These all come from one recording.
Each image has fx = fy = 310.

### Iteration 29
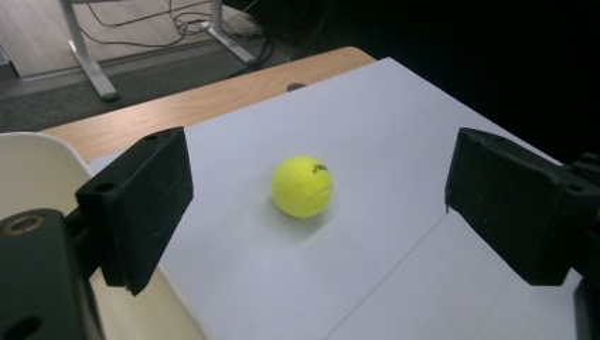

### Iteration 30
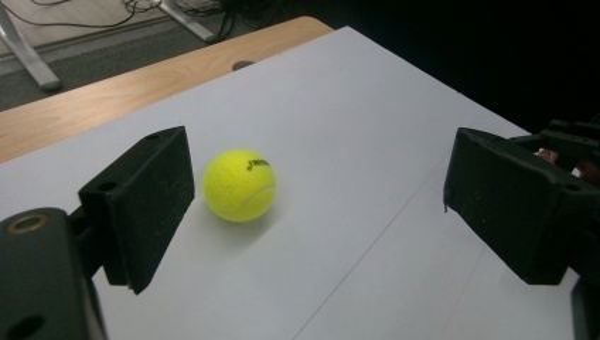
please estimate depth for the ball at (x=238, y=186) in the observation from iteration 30 It's roughly 25.2 cm from the lens.
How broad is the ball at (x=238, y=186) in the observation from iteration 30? Roughly 6.2 cm.
